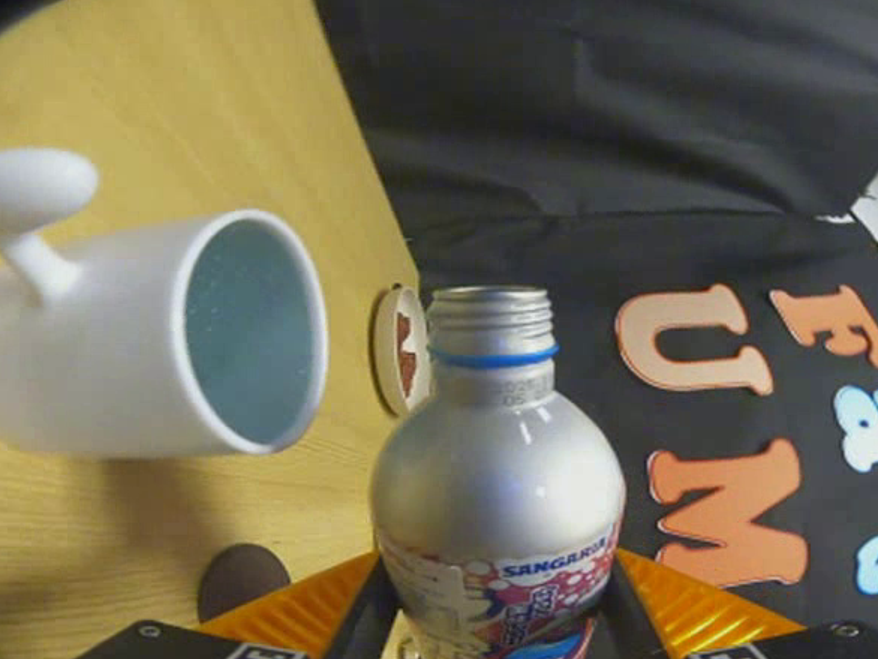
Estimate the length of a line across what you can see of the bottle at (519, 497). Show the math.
Physical size: about 6.0 cm
Edges: (375, 468), (619, 518)
Apparent size = sqrt((619 - 375)^2 + (518 - 468)^2) = 249 px
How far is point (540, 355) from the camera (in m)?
0.105
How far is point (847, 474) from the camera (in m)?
0.747
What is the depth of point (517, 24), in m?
0.522
